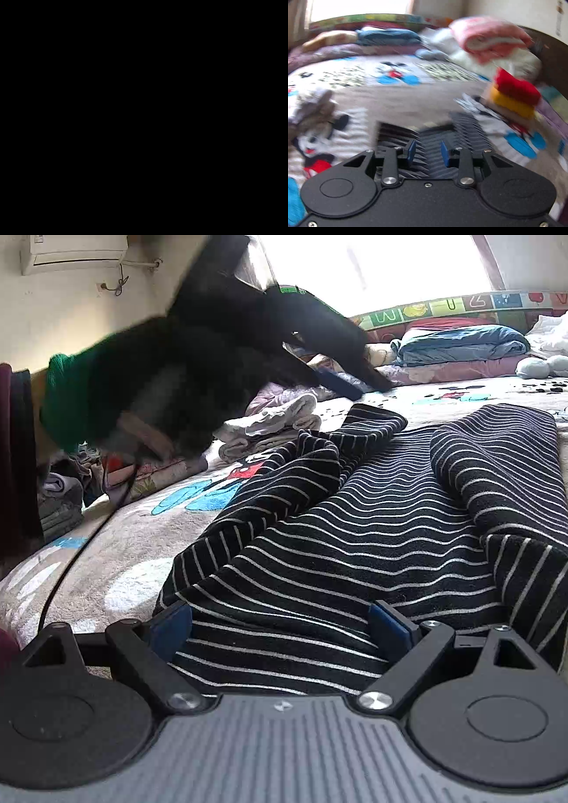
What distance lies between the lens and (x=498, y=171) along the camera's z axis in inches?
2.47

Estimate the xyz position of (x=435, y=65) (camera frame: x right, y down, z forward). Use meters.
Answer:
(0.044, -0.300, 0.799)

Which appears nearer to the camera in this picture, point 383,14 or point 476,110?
point 476,110

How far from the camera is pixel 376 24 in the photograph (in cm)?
103.3

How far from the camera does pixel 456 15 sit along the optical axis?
4.652 ft

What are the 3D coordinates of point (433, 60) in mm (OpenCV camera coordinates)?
(35, -387, 917)

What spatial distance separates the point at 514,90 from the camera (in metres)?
0.371

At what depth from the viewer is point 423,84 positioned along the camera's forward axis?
529 millimetres

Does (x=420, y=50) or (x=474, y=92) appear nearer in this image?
(x=474, y=92)

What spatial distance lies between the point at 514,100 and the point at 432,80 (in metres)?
0.356

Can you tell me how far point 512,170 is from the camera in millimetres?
61

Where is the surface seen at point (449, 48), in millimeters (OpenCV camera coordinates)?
(186, -570, 1050)

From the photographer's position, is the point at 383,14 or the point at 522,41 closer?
the point at 522,41

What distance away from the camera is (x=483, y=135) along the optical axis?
0.291m

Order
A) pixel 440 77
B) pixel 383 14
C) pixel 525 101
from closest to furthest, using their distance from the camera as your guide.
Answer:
pixel 525 101 → pixel 440 77 → pixel 383 14

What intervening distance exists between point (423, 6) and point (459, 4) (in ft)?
1.857

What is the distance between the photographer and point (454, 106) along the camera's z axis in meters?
0.425

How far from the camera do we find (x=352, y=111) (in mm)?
321

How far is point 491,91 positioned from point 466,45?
453 millimetres

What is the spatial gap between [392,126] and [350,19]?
141.0 centimetres

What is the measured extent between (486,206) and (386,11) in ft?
5.653

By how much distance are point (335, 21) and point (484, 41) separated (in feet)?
4.757

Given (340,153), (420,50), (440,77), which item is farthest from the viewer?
(420,50)
